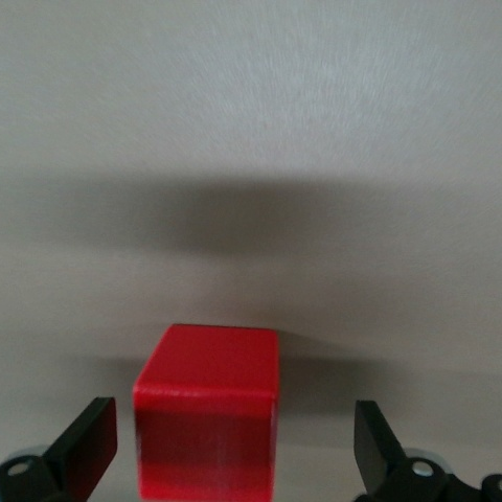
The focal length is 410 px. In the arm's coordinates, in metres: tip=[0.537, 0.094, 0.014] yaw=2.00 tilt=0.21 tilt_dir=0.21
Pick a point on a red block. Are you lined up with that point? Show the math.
Red block: pixel (207, 410)
Where the gripper would land: (237, 408)
Error right in the image ≈ -0.006 m
Error up in the image ≈ 0.021 m
Image right, in the arm's axes = (cos(yaw), sin(yaw)) = (cos(2.00), sin(2.00)) = (-0.416, 0.909)
Image up, in the arm's axes = (-sin(yaw), cos(yaw)) = (-0.909, -0.416)
Move = error right × image right + error up × image up = -0.006 × (-0.416, 0.909) + 0.021 × (-0.909, -0.416) = (-0.017, -0.014) m
New position = tip + move = (0.537, 0.094) + (-0.017, -0.014) = (0.520, 0.080) m
Length of the move = √((-0.017)² + (-0.014)²) = 0.022 m
Lined up (within 0.02 m)? 0.022 ≥ 0.02, so no
